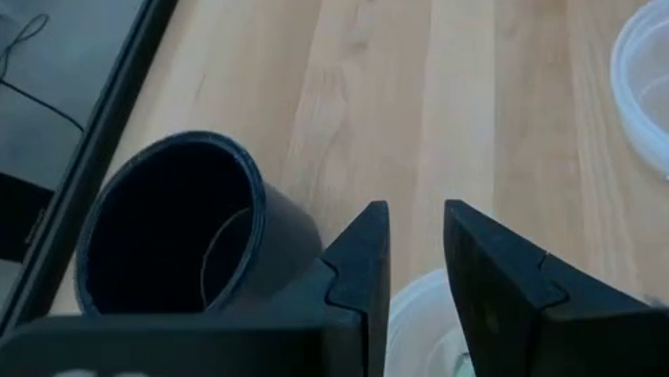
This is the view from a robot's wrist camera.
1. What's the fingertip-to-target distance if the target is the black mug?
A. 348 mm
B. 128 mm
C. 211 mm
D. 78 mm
C.
